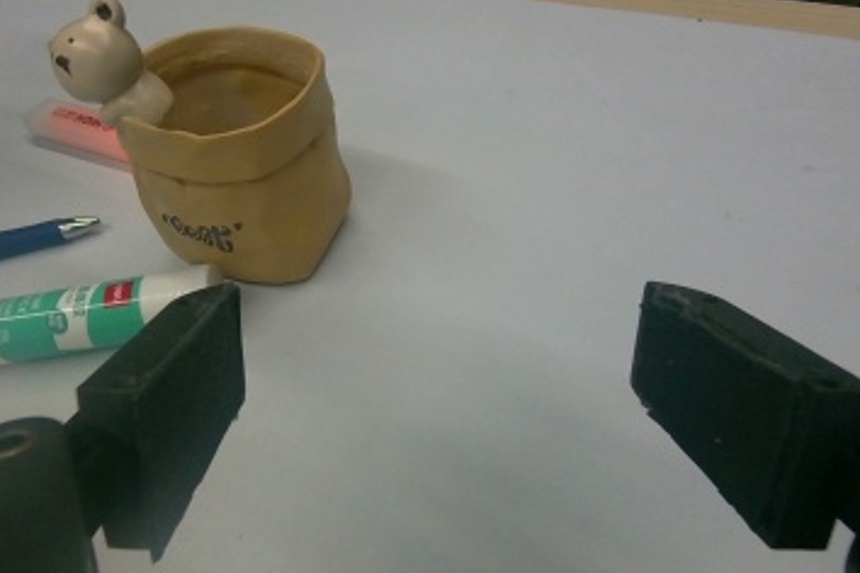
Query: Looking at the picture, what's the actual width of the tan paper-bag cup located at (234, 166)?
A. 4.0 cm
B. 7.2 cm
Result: B
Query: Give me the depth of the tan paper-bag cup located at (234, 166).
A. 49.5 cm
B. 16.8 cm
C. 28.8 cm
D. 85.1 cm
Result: B
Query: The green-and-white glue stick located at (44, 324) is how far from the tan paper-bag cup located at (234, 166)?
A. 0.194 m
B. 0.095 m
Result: B
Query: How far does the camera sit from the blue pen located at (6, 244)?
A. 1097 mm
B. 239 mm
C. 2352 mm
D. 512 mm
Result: B
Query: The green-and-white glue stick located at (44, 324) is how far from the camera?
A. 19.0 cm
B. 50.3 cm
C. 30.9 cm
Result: A
